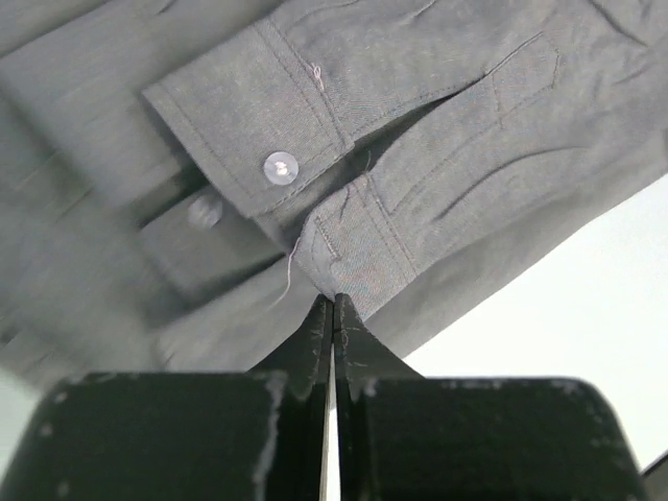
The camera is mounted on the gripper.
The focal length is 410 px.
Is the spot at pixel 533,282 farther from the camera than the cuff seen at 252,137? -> Yes.
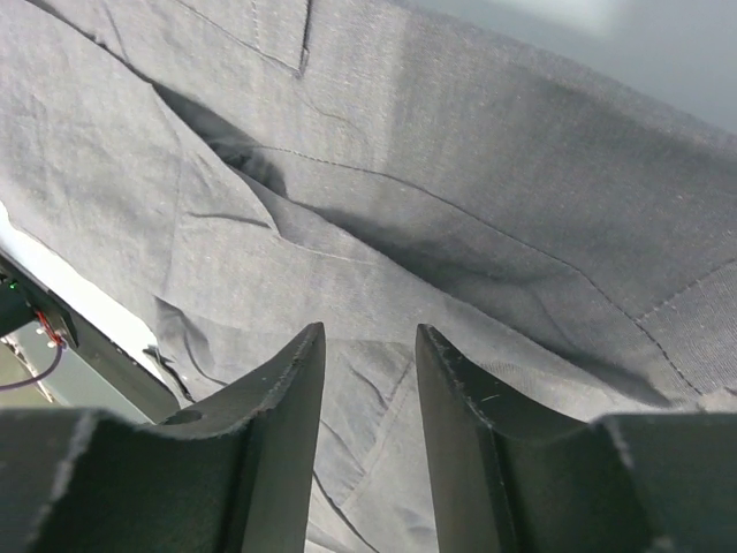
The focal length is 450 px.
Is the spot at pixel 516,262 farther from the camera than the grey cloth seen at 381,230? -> No.
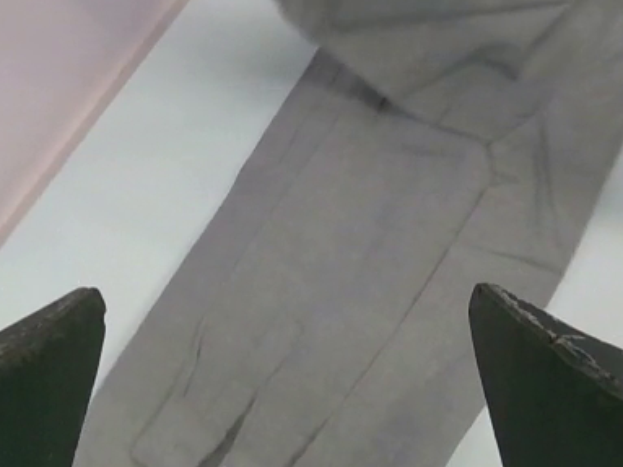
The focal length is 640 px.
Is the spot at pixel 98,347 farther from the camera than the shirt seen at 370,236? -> No.
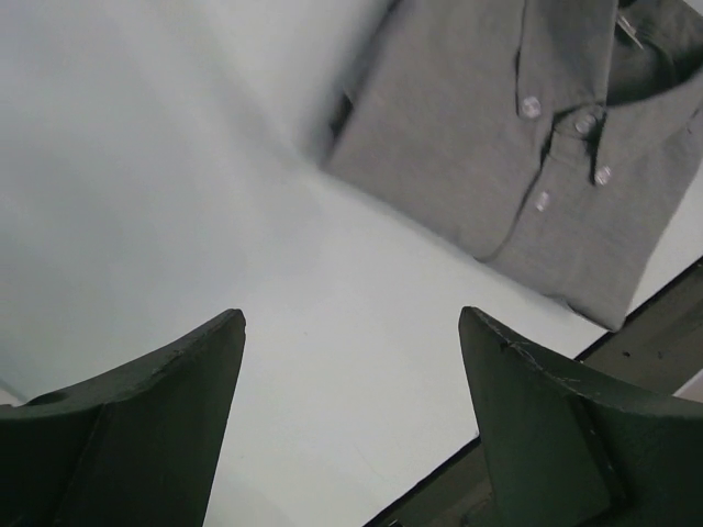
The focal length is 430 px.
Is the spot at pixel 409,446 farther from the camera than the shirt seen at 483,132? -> Yes.
